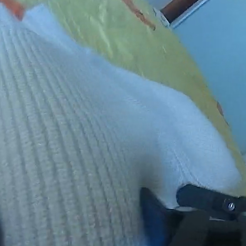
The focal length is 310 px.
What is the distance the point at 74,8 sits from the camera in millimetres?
363

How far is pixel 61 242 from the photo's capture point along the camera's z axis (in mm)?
110

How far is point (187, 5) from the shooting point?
1.430 metres

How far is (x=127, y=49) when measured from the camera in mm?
419

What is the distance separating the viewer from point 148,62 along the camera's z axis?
1.481 feet

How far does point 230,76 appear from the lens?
4.004ft

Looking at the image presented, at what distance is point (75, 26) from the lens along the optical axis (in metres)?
0.334

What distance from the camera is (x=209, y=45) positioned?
1.328m

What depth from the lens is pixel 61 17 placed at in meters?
0.322
